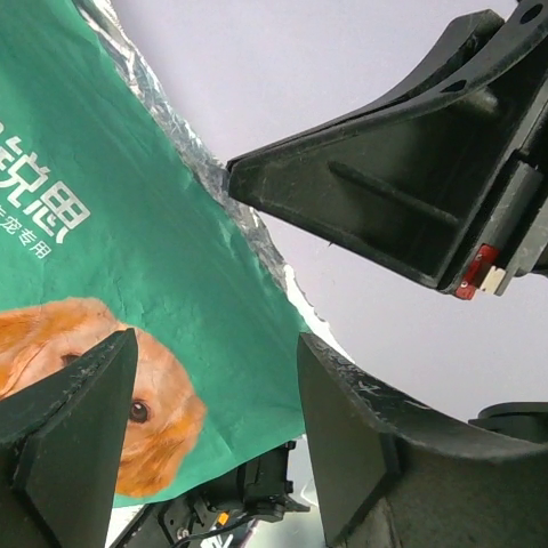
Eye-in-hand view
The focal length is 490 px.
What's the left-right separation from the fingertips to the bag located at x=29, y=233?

left 0.072 m

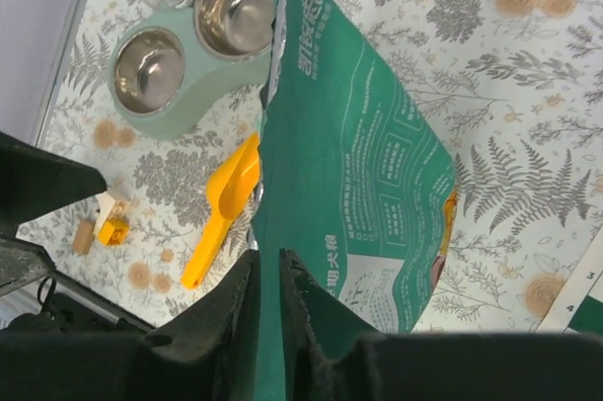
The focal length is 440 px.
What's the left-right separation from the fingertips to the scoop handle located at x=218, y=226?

left 0.066 m

